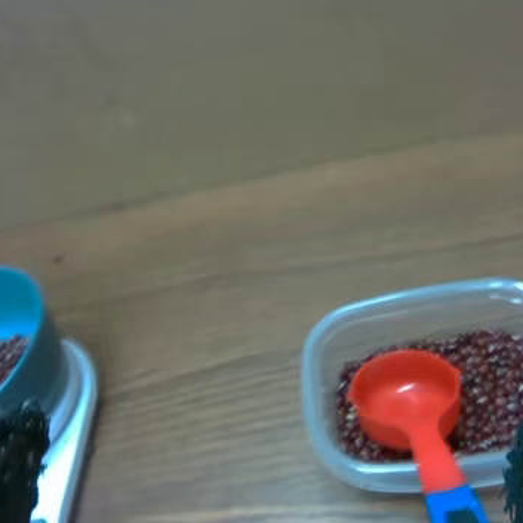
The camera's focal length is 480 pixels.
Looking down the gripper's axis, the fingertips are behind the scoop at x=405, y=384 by 179 mm.
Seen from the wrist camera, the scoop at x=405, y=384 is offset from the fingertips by 77 mm right.
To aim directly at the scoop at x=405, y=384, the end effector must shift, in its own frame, down.
